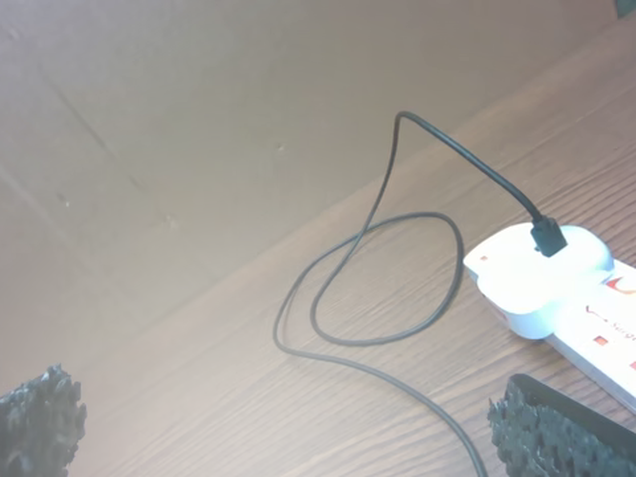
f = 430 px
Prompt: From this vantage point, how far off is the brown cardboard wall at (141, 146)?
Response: I'd say 56.6 centimetres.

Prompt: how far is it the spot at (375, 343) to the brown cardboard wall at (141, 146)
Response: They're about 41.2 centimetres apart.

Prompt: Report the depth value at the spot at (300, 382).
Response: The camera is 37.4 centimetres from the spot at (300, 382).

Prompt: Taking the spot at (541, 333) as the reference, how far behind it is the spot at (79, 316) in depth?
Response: I'd say 39.5 centimetres.

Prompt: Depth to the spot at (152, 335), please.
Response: That's 63.0 centimetres.

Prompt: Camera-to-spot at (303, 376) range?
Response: Looks like 37.5 centimetres.

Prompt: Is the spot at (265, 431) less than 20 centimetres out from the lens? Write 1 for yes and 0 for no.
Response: 0

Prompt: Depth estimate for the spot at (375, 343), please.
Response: Close to 35.8 centimetres.

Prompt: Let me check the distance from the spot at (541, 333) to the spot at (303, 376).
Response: Approximately 19.8 centimetres.

